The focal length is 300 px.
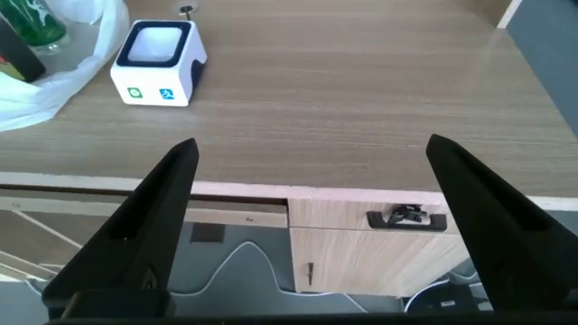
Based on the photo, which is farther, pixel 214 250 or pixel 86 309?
pixel 214 250

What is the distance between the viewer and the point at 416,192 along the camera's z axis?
0.331 meters

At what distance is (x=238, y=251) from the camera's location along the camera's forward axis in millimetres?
952

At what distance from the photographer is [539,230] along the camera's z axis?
76 millimetres

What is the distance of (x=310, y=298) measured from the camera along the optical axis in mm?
887

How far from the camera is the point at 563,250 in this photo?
0.069m

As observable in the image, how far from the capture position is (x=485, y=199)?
0.087m

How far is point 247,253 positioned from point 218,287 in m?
0.133

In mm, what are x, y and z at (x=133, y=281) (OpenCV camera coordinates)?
(-36, 28, 68)

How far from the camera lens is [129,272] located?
2.64 inches

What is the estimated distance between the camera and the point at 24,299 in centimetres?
86.5

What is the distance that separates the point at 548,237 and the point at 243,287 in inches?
36.46

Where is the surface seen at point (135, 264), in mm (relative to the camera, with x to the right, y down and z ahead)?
(-36, 24, 69)

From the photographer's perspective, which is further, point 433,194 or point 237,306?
point 237,306

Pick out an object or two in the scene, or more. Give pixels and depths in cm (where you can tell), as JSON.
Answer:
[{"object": "scanner", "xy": [158, 61], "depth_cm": 37.3}, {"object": "bag", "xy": [54, 54]}]

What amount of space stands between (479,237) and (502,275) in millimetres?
13
